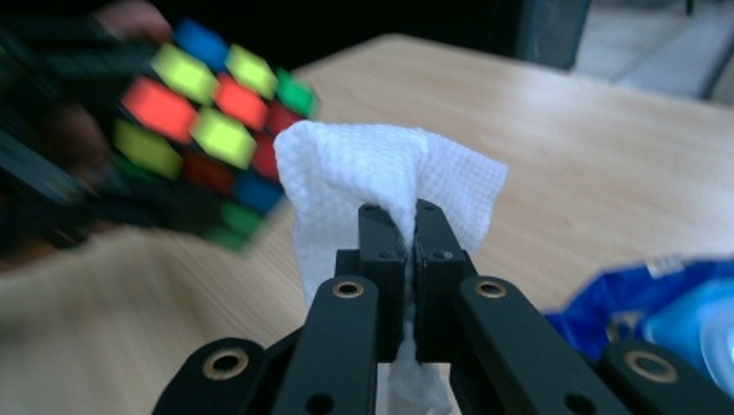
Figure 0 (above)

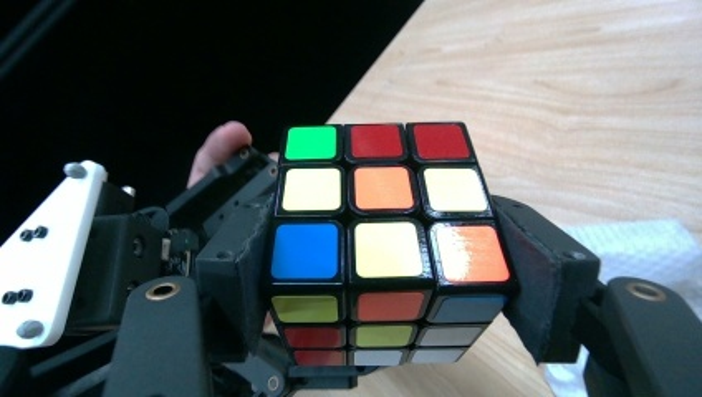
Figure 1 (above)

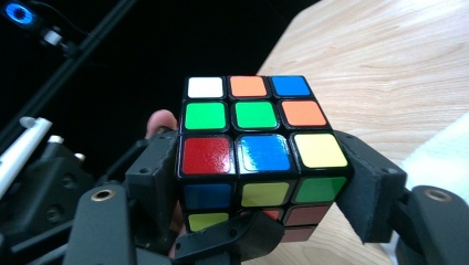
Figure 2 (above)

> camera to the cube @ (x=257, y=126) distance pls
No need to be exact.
Estimated at 0.08 metres.
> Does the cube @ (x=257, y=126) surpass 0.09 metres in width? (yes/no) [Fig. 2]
no
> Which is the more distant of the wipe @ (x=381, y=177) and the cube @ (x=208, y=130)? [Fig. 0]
The cube is the more distant one.
